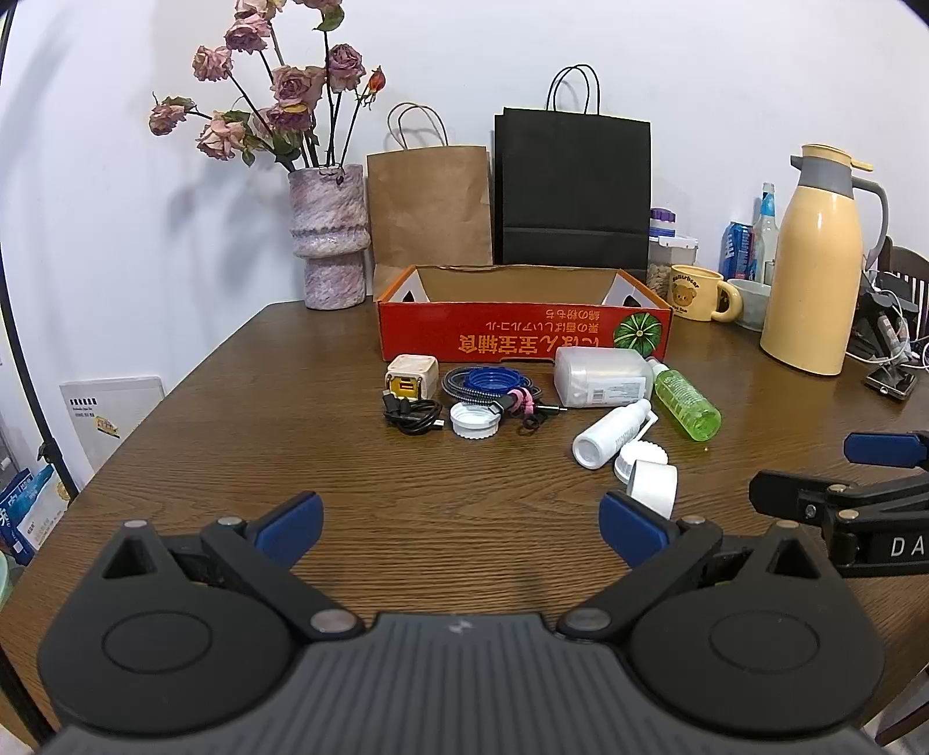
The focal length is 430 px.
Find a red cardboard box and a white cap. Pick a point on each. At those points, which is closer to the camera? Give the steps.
Red cardboard box: at (514, 310), depth ≈ 45.2 cm
White cap: at (472, 420), depth ≈ 34.4 cm
Comparison: 34.4 < 45.2
Closer to the camera: white cap
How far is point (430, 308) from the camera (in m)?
0.457
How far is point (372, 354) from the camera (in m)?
0.518
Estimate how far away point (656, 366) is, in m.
0.413
